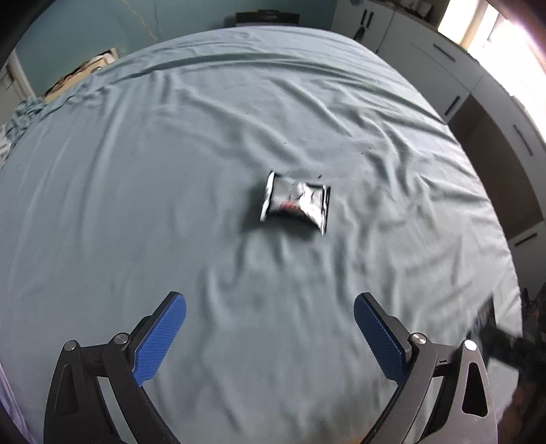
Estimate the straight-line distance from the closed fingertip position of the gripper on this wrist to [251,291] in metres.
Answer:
0.068

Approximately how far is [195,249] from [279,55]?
1.504 ft

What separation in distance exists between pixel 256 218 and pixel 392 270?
0.543 feet

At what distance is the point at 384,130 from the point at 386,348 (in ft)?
1.107

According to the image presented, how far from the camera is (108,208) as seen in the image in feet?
0.673

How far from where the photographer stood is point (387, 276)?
0.681ft

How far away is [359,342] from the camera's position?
184 mm

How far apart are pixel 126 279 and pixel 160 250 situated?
5.3 cm

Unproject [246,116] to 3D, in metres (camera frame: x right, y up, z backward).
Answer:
(-0.035, 0.166, -0.268)

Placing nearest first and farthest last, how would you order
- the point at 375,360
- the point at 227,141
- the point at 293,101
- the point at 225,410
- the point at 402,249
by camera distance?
the point at 225,410
the point at 375,360
the point at 402,249
the point at 227,141
the point at 293,101

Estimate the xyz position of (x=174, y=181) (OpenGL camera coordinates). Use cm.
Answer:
(-11.4, 6.0, -22.4)

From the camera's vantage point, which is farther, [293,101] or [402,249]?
[293,101]

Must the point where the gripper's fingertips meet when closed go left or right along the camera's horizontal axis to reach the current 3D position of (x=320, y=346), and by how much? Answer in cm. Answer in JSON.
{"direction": "right", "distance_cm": 4.8}

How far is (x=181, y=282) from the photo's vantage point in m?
0.188

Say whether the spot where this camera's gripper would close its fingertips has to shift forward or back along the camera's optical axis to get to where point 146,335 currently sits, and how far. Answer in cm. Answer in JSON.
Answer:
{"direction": "back", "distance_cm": 6.2}

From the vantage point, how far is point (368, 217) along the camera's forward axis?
229 millimetres

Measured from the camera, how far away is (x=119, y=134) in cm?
24.7

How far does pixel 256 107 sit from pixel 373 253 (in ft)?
0.858

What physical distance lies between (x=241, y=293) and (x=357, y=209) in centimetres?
16.0

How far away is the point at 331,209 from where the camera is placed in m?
0.228

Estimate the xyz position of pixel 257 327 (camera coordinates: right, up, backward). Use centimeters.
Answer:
(-1.3, -8.8, -18.2)

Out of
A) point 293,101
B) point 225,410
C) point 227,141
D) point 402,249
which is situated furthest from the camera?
point 293,101

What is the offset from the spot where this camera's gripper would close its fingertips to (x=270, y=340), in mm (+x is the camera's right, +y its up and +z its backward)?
(-1, -66, -48)

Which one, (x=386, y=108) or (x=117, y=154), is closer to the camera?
(x=117, y=154)

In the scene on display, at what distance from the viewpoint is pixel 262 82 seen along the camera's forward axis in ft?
1.007

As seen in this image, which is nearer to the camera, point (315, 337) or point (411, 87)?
point (315, 337)

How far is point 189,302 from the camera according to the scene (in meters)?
0.183
